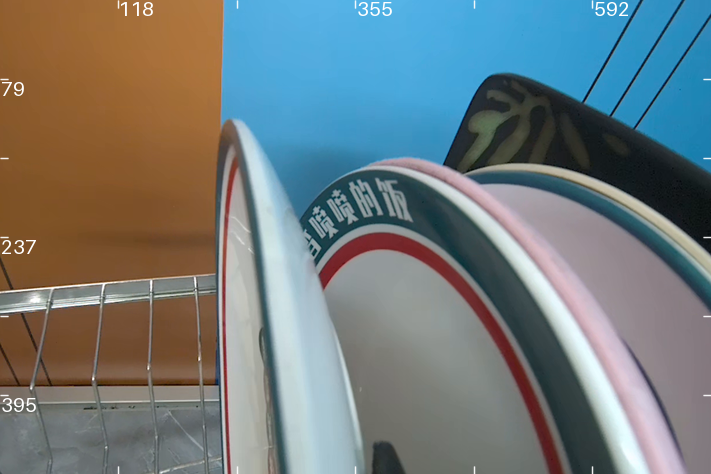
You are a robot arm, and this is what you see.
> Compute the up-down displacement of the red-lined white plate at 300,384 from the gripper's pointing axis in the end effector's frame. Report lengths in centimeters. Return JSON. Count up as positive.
{"up_cm": 3.9}
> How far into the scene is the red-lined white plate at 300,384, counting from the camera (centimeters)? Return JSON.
{"value_cm": 6.4}
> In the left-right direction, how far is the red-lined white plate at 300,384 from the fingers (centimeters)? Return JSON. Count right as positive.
{"right_cm": -0.6}
